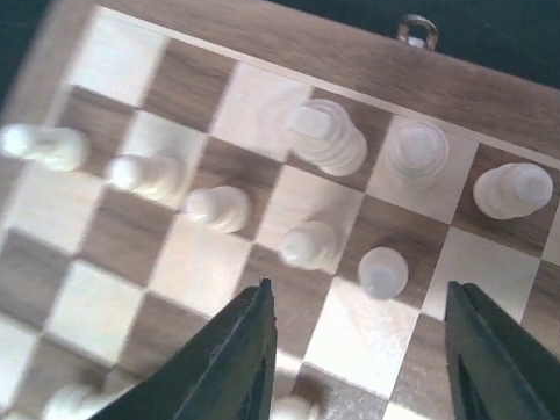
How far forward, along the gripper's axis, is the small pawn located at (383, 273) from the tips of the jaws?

3 centimetres

